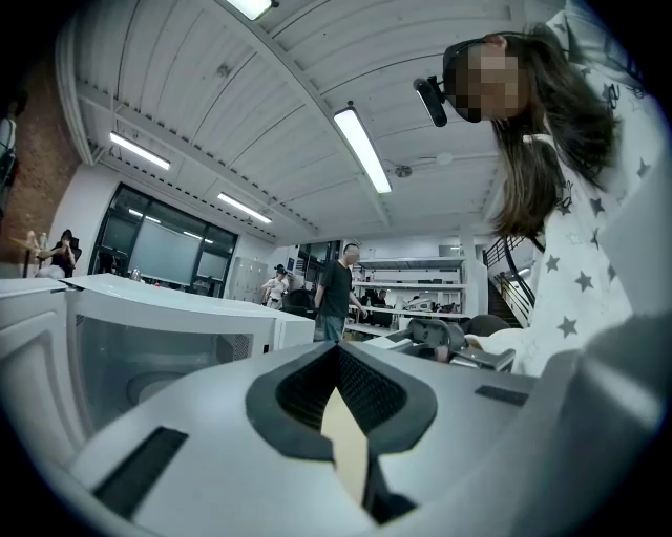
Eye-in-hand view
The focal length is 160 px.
In the actual world, the point at x=482, y=304 is how far from the point at x=263, y=192? Reply in plain English.
Approximately 16.8 ft.
In the actual world, the point at x=290, y=176 is how far from the point at x=444, y=175? Reply in plain English.
Approximately 8.5 ft.
In the actual world, the point at x=218, y=189 is how far from the point at x=331, y=141? Reply in plain English.
Approximately 9.1 ft.
